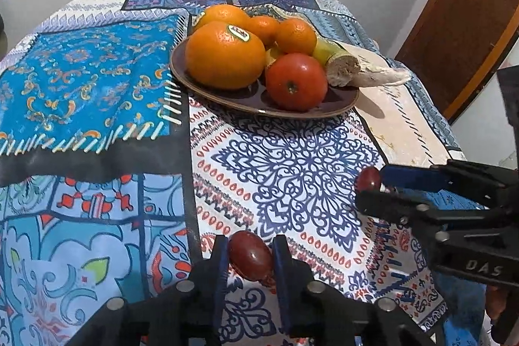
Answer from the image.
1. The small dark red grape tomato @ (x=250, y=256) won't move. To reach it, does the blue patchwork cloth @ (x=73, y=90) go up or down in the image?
down
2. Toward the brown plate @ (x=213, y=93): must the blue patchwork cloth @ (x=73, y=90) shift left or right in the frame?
right
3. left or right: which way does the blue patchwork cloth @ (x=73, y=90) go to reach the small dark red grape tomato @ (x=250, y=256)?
right
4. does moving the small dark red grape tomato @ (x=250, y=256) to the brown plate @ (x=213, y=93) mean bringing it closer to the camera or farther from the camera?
farther
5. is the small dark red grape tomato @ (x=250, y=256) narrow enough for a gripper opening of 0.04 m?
yes
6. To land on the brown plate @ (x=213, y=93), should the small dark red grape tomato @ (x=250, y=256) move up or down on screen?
up
